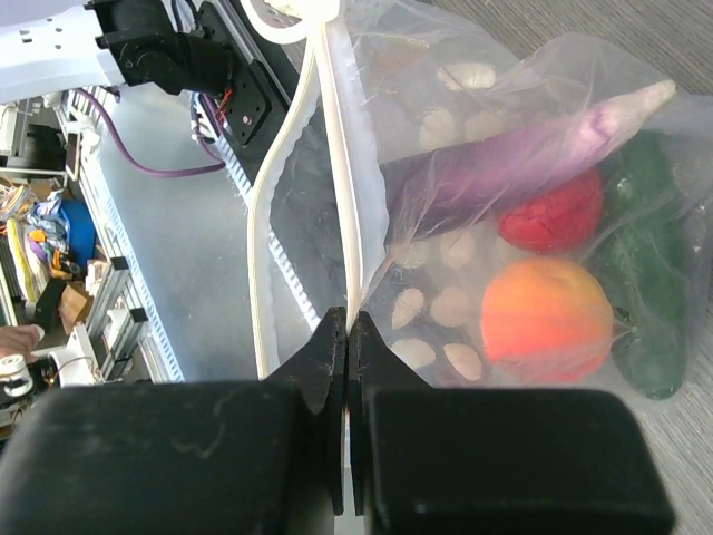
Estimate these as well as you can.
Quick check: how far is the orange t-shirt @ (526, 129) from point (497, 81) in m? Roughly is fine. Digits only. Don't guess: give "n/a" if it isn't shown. n/a
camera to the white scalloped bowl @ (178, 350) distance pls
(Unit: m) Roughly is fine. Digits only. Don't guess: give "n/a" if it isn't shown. n/a
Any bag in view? yes
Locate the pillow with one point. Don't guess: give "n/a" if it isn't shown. n/a
